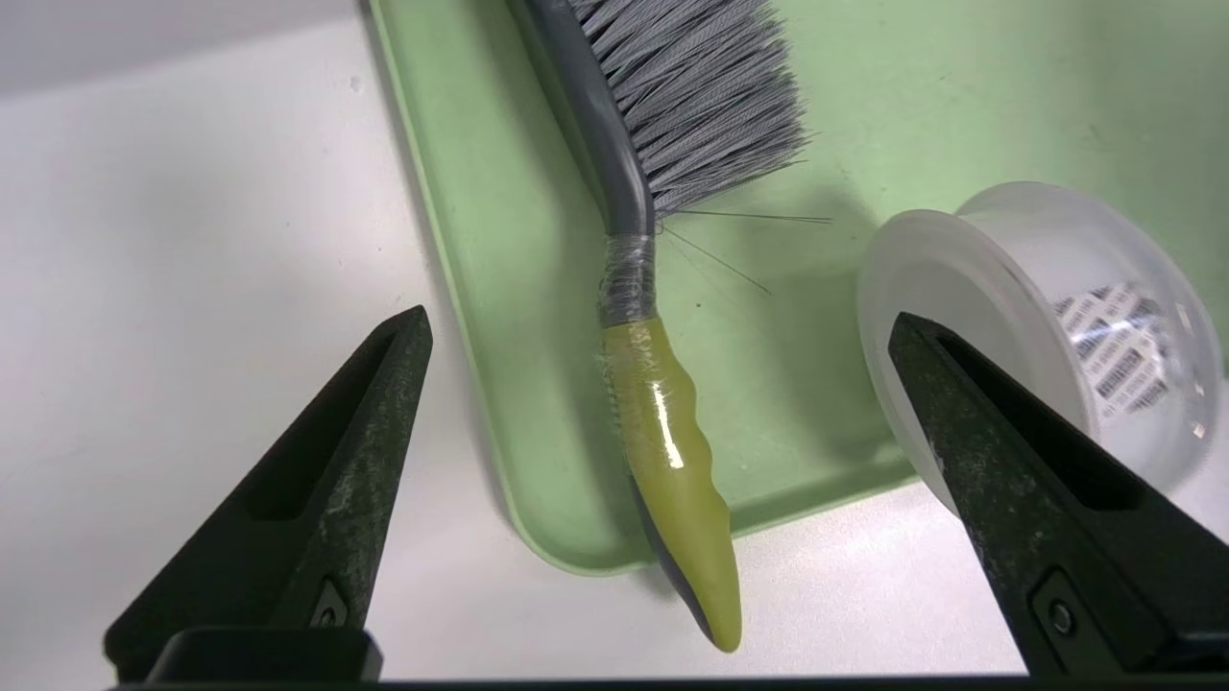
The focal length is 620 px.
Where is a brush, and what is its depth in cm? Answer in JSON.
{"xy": [663, 73], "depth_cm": 19.4}
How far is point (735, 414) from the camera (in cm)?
24.0
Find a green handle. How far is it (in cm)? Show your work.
Pixel: (685, 510)
Endpoints: (632, 322), (723, 650)
Size in pixels = √((723 − 632)² + (650 − 322)²) = 340 px
Physical size ≈ 11.0 cm
Depth = focal length × physical size ÷ size in pixels = 620 × 11.0 ÷ 340 = 20.1 cm
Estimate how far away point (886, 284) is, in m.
0.207
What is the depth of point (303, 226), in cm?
22.6
